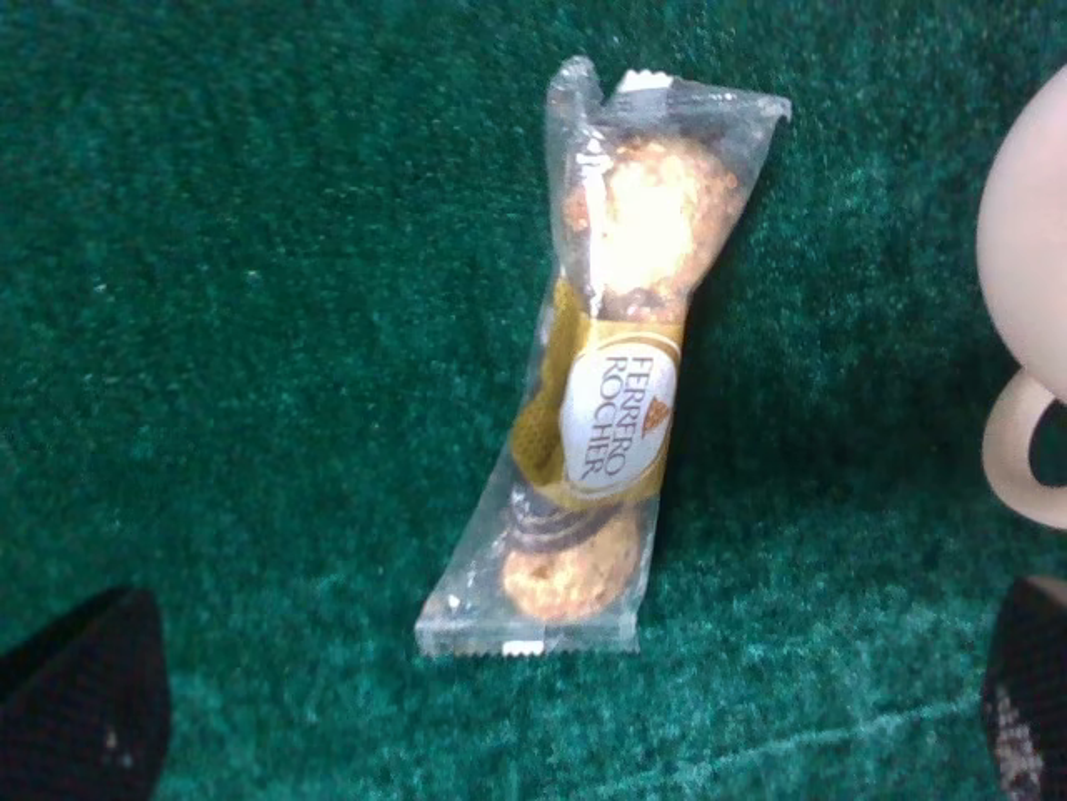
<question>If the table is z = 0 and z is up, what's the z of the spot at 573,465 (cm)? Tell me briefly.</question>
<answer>It's 4.0 centimetres up.</answer>
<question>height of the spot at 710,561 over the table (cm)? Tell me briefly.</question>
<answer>It's 0.0 centimetres up.</answer>
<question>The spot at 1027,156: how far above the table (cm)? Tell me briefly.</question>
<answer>Its height is 3.3 centimetres.</answer>
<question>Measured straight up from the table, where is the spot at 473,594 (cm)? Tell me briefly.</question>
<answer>It's 2.8 centimetres up.</answer>
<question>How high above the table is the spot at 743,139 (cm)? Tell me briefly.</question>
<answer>Its height is 2.3 centimetres.</answer>
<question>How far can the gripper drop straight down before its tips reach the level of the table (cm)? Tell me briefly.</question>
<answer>The tips are 12.7 centimetres up.</answer>
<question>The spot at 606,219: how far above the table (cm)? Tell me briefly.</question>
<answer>Its height is 3.5 centimetres.</answer>
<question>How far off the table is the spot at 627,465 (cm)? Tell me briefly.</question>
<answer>It's 3.5 centimetres up.</answer>
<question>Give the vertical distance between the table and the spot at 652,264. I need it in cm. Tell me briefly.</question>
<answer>Its height is 3.6 centimetres.</answer>
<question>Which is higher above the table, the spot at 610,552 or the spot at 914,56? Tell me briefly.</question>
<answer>The spot at 610,552 is higher.</answer>
